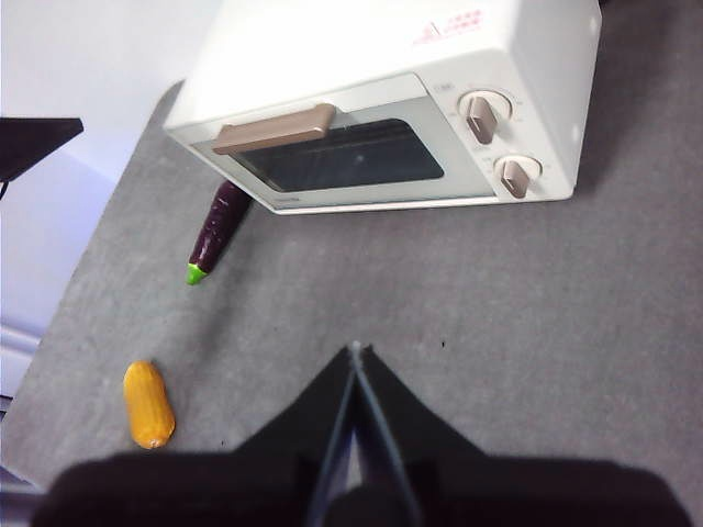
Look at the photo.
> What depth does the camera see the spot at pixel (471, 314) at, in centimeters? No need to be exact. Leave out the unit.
46
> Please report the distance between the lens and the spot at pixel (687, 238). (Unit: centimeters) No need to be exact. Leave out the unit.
39
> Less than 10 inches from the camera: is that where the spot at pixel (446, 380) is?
no
